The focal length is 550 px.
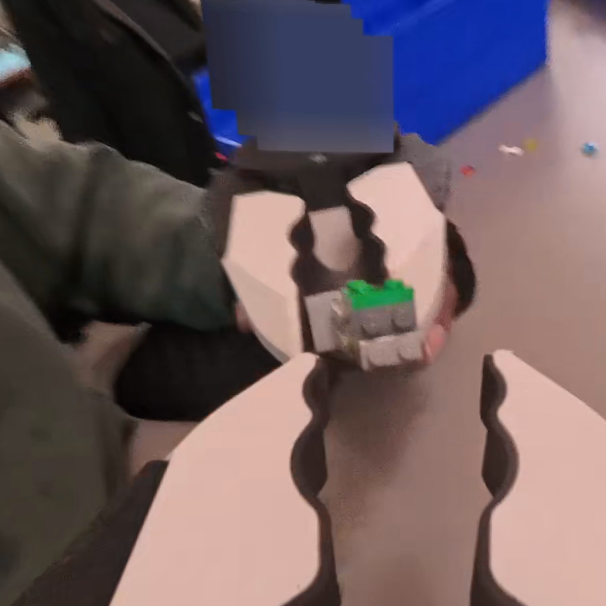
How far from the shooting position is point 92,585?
0.238 ft

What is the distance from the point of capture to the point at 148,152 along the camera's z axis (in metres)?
1.380

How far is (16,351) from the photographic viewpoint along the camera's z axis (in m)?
0.319

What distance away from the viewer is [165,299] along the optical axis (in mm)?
414

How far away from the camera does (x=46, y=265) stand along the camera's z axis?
424 millimetres

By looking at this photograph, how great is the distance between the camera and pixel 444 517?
0.225 metres

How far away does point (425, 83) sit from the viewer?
48.7 cm

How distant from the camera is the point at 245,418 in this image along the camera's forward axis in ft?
0.343

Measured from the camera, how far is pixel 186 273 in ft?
1.298
